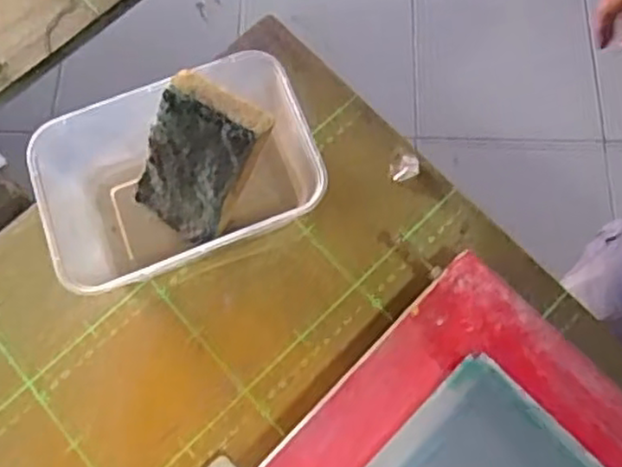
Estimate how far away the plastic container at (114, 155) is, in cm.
45.7
